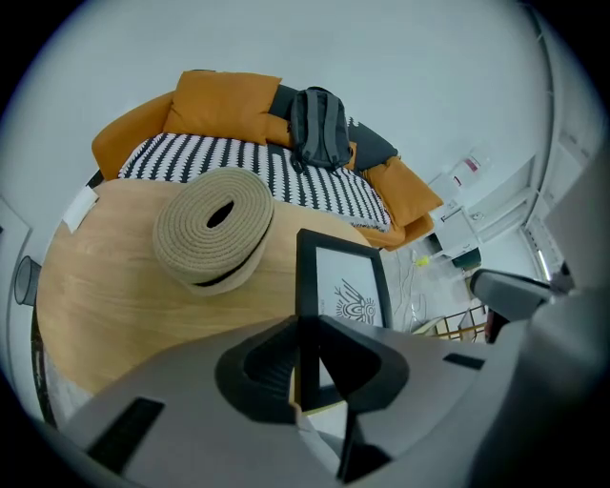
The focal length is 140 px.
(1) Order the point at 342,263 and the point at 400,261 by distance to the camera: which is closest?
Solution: Should be the point at 342,263.
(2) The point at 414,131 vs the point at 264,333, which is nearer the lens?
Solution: The point at 264,333 is nearer.
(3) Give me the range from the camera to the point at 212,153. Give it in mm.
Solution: The camera is 455 millimeters from the point at 212,153.
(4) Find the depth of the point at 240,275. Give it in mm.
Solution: It's roughly 197 millimeters from the lens.
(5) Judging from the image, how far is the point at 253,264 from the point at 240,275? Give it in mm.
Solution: Roughly 29 millimeters in a straight line.
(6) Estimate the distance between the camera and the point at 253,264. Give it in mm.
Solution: About 220 millimeters.
